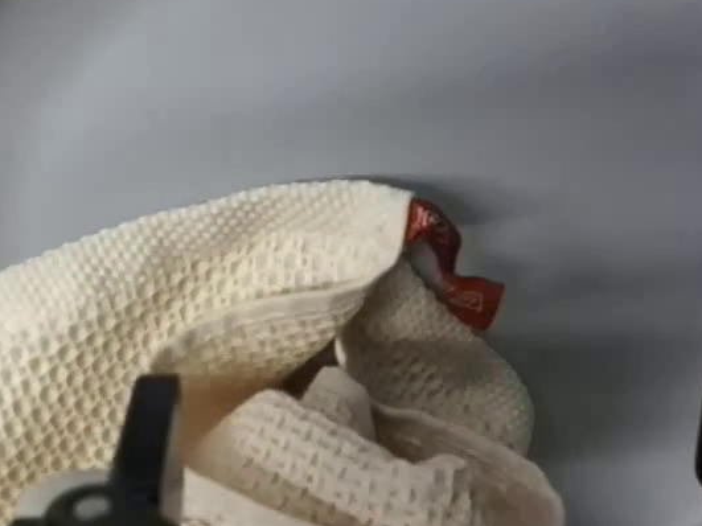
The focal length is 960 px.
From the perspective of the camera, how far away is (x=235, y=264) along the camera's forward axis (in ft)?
0.785

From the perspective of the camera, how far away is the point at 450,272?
0.259 m

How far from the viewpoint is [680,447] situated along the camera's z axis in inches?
11.79

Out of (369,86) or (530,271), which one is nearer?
(369,86)

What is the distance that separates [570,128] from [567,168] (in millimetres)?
11

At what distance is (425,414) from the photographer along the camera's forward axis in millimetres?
246

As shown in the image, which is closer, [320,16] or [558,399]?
[320,16]

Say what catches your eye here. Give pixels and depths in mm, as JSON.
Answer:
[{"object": "small red label", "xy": [475, 301], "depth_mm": 267}]

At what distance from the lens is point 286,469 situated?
20.5cm

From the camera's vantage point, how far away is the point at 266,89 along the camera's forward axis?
24.9cm

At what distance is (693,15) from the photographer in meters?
0.246

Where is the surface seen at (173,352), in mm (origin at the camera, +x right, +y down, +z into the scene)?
(-42, 21, 226)

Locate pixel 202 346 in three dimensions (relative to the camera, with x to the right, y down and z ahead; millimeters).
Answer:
(-36, 20, 230)

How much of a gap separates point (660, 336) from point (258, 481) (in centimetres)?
13.8

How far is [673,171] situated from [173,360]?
14.1cm

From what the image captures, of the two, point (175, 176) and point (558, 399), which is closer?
point (175, 176)

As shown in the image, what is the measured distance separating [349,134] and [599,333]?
0.311 feet

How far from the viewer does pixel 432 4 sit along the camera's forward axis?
0.798 feet
